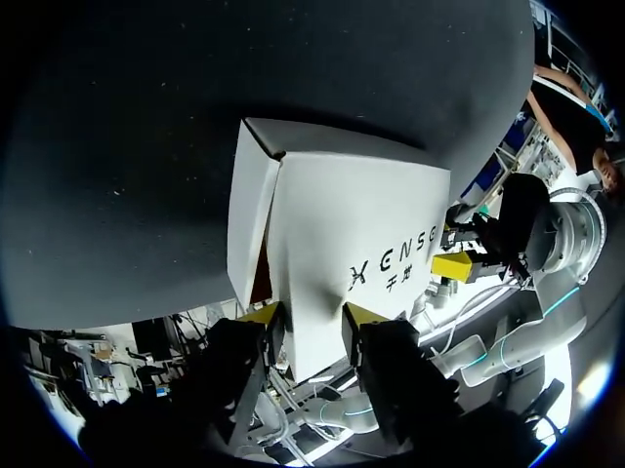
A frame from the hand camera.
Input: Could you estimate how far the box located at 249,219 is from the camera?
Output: Along the camera's viewing axis, the box located at 249,219 is 3.7 inches out.
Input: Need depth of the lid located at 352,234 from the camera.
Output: From where the picture was taken, the lid located at 352,234 is about 4.1 inches away.
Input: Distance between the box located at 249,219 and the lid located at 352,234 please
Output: A straight line from the box located at 249,219 to the lid located at 352,234 would be 2.0 inches long.
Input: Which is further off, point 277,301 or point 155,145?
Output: Of the two, point 277,301 and point 155,145, the farther is point 277,301.
